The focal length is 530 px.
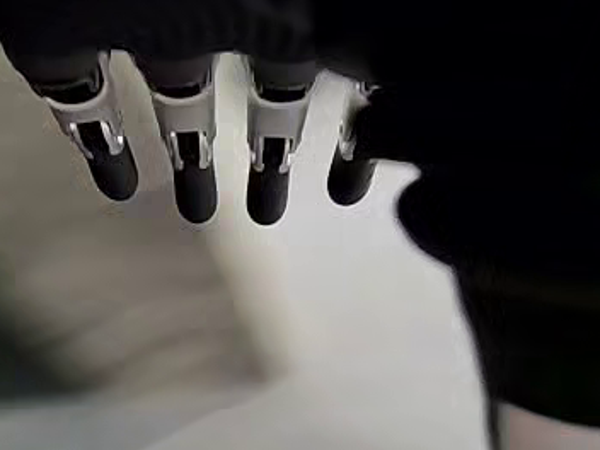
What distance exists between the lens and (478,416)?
384mm

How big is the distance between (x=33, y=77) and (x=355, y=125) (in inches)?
3.40

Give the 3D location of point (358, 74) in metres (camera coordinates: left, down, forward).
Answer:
(-0.007, -0.017, 0.066)

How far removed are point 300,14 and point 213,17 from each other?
1.3 centimetres

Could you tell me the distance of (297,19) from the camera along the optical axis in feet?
0.22

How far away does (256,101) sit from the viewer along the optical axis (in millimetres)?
131

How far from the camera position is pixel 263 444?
1.247ft

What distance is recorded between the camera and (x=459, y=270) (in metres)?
0.07

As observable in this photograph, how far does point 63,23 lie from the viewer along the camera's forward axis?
0.248ft

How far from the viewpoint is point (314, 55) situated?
0.07 m

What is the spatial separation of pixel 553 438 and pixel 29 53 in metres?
0.09

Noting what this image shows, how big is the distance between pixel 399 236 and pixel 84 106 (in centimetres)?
38.5

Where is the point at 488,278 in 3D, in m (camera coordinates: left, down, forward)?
(-0.021, 0.006, 0.062)

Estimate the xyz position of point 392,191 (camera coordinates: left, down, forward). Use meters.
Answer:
(-0.089, -0.030, 0.539)

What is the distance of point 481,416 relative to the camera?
0.38 meters

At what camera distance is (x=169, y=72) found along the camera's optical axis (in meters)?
0.14
